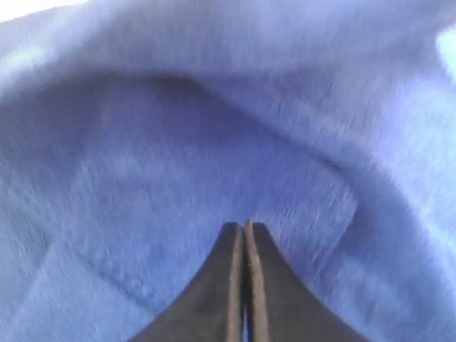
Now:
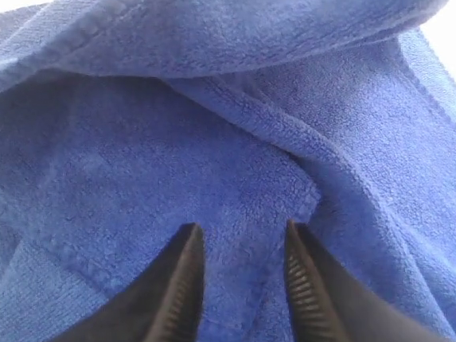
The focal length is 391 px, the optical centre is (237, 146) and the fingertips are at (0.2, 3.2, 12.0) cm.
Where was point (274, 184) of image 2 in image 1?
[310, 191]
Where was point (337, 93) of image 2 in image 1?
[373, 94]
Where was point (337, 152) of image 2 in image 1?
[374, 158]
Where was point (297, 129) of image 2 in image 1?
[334, 133]
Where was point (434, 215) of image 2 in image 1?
out of view
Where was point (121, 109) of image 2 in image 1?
[154, 109]
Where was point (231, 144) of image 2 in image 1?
[264, 148]
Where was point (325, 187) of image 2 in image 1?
[363, 195]
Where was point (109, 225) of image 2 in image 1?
[140, 230]
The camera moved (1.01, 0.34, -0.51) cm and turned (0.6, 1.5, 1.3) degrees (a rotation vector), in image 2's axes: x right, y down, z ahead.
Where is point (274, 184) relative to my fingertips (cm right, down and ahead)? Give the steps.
Same point in image 1: (310, 191)
Lens distortion: small
With the camera's turn undone = (310, 191) rotated by (-0.6, -1.5, -1.3) degrees = (301, 193)
Disparity in x = 301 - 274 = 27 px
Pixels from centre = 301 - 237 = 64 px
Depth = (focal length × move right - pixels from centre × move ahead) / disparity = (391 × 1.01 - 64 × (-0.51)) / 27 = (394.91 - (-32.64)) / 27 = 427.55 / 27 = 15.8 cm
Right of the camera = (x - centre x) × depth / focal length = (274 - 237) × 15.8 / 391 = 1.5 cm
Down from the camera = (y - centre y) × depth / focal length = (184 - 146) × 15.8 / 391 = 1.5 cm
From the fingertips = (right, down, depth) - fingertips = (1.5, 1.5, 15.8) - (0.2, 3.2, 12.0) = (1.3, -1.7, 3.8) cm
Would the fingertips close on that exact spot? no
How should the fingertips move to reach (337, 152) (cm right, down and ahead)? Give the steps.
Same point in image 1: (374, 158)
Lens distortion: small
With the camera's turn undone = (374, 158) rotated by (-0.6, -1.5, -1.3) degrees = (363, 159)
Disparity in x = 363 - 337 = 26 px
Pixels from centre = 363 - 237 = 126 px
Depth = (focal length × move right - pixels from centre × move ahead) / disparity = (391 × 1.01 - 126 × (-0.51)) / 26 = (394.91 - (-64.26)) / 26 = 459.17 / 26 = 17.7 cm
Right of the camera = (x - centre x) × depth / focal length = (337 - 237) × 17.7 / 391 = 4.5 cm
Down from the camera = (y - centre y) × depth / focal length = (152 - 146) × 17.7 / 391 = 0.3 cm
From the fingertips = (right, down, depth) - fingertips = (4.5, 0.3, 17.7) - (0.2, 3.2, 12.0) = (4.3, -2.9, 5.7) cm
Would the fingertips close on that exact spot? no
